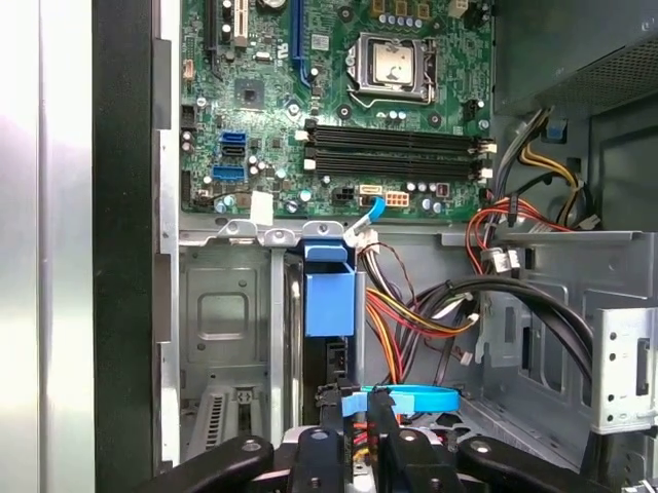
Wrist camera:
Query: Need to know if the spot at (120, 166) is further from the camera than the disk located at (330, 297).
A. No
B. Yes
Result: A. No
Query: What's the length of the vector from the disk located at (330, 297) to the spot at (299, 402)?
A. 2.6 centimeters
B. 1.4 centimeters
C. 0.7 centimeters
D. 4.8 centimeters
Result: D. 4.8 centimeters
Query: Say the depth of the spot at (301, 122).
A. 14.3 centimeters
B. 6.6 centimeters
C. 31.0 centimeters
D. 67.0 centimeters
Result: C. 31.0 centimeters
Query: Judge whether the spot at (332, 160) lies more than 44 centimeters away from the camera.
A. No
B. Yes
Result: A. No
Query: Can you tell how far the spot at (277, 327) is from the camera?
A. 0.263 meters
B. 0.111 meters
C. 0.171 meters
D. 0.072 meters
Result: C. 0.171 meters
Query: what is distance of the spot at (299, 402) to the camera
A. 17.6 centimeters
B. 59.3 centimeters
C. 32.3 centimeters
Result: A. 17.6 centimeters
